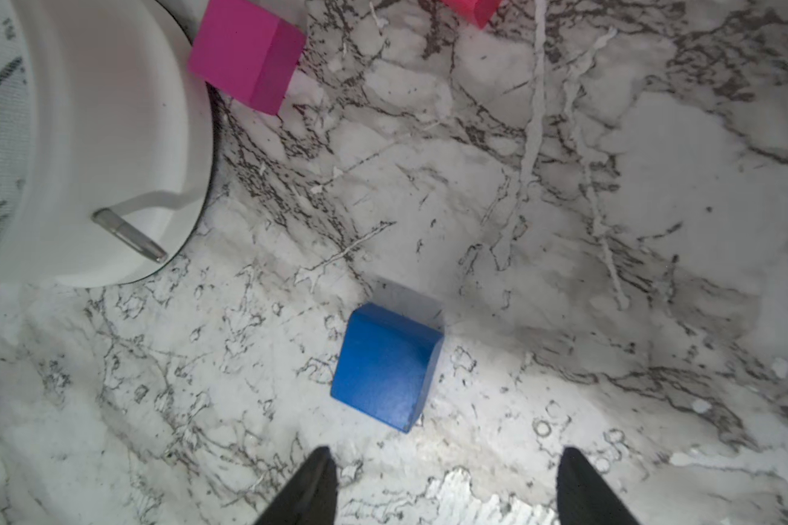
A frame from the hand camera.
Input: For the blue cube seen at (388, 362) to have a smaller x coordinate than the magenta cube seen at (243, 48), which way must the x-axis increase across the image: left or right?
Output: left
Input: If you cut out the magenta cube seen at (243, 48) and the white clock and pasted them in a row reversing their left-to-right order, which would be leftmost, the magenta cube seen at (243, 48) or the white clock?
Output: the magenta cube
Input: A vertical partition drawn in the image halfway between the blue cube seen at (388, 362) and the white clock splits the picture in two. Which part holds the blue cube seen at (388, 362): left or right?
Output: right
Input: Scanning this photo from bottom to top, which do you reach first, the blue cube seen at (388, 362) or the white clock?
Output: the blue cube
